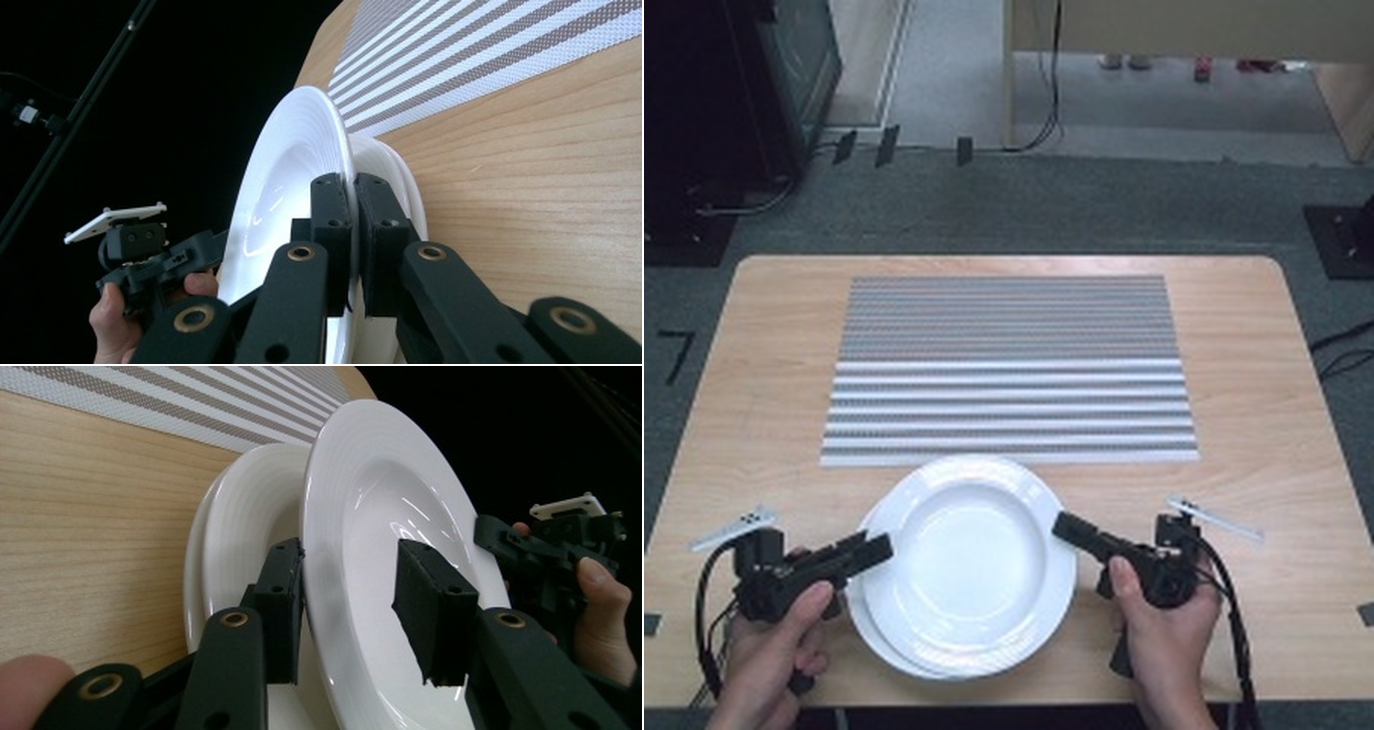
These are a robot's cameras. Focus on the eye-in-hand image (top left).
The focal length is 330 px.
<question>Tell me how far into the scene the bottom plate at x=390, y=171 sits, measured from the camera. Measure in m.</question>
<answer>Close to 0.166m.</answer>
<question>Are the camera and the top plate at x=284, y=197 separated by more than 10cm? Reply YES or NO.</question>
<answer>YES.</answer>
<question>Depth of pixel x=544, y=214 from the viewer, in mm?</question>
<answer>That's 136mm.</answer>
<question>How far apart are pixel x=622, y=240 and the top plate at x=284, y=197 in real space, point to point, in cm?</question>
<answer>About 18.4cm, straight-line.</answer>
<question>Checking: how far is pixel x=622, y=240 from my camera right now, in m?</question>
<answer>0.110m from the camera.</answer>
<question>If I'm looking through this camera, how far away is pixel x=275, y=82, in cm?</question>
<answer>122.8cm from the camera.</answer>
